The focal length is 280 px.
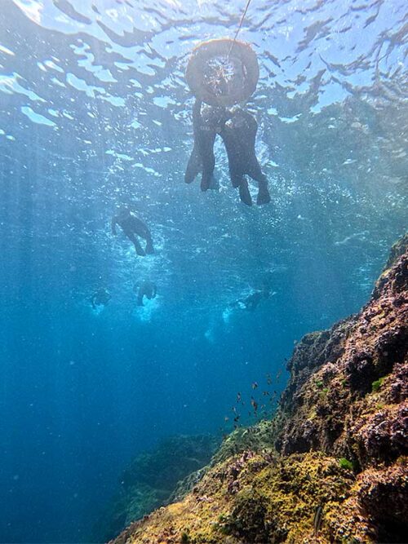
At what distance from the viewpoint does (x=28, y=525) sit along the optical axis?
32688mm

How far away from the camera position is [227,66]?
358 inches

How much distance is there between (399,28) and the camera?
927 cm

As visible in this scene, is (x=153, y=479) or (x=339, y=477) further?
(x=153, y=479)

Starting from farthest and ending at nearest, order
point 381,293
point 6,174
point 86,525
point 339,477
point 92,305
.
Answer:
point 92,305, point 86,525, point 6,174, point 381,293, point 339,477

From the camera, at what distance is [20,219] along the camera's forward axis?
67.6 ft

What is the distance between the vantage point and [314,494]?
2.91m

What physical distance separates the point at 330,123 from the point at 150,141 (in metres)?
8.68

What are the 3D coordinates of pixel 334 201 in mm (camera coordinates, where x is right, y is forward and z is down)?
(8698, 18969, -4744)

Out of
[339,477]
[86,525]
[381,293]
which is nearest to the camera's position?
[339,477]

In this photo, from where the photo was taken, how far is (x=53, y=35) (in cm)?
984

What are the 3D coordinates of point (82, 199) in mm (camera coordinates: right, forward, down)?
(-7932, 18578, -4754)

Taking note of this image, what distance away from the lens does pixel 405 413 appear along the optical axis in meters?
2.44

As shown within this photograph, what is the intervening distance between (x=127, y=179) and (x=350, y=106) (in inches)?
466

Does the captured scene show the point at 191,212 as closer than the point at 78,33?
No

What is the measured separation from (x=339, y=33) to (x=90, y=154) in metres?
12.1

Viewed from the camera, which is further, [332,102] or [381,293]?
[332,102]

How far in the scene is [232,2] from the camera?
335 inches

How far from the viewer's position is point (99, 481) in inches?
1551

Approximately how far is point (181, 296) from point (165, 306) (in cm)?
611

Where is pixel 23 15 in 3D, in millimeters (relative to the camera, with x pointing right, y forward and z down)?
(-5940, 9328, -8421)

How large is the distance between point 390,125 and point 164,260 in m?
20.0

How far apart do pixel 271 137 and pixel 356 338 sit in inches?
475
